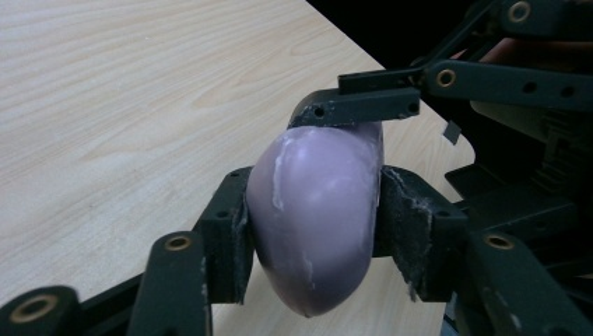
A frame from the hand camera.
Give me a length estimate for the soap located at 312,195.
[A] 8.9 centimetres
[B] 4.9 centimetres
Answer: B
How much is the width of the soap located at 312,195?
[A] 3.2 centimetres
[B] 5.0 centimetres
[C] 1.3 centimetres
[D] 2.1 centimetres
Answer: A
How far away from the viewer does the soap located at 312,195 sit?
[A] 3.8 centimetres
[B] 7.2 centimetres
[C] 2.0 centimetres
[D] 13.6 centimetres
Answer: B
